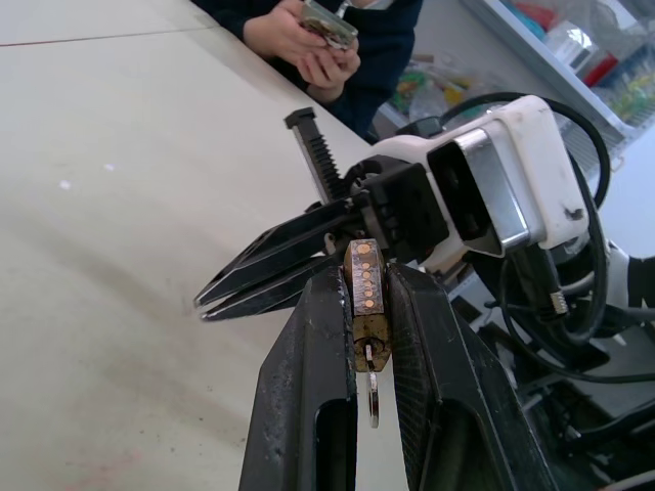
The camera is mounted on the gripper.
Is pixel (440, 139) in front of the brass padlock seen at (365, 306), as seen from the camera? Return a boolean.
false
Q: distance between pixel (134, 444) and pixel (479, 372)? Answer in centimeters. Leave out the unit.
13.2
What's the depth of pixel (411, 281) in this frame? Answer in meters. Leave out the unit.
0.083
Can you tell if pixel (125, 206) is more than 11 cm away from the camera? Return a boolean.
true
